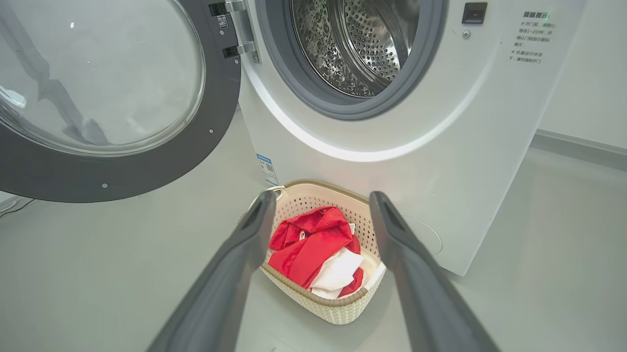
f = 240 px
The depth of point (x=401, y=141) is 400mm.
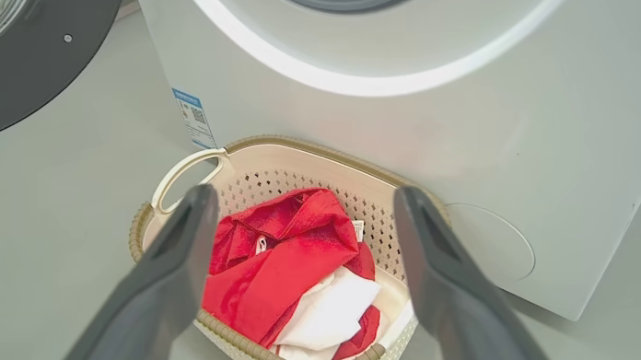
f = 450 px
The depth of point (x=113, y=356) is 67mm.
